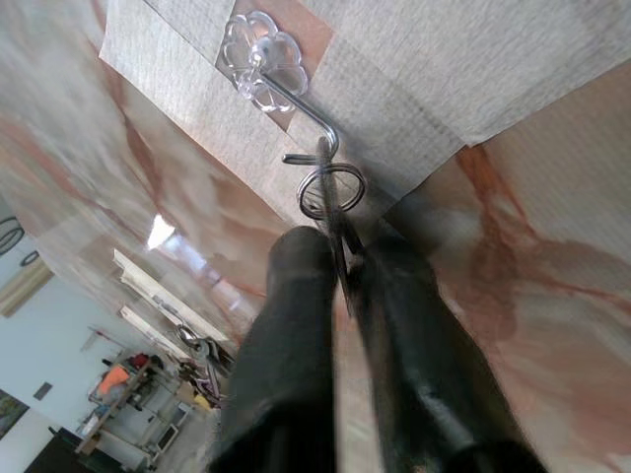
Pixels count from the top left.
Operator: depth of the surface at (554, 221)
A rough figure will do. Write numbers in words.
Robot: Eight centimetres.
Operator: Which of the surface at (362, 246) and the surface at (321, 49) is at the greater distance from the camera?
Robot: The surface at (362, 246).
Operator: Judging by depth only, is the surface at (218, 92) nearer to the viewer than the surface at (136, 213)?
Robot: Yes.
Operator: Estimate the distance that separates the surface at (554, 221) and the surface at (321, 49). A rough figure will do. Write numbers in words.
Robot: Six centimetres.
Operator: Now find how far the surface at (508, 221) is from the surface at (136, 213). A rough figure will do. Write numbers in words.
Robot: Nineteen centimetres.
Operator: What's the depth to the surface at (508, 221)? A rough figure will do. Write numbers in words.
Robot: Eight centimetres.
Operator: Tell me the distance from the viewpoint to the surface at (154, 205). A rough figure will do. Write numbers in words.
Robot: Nineteen centimetres.
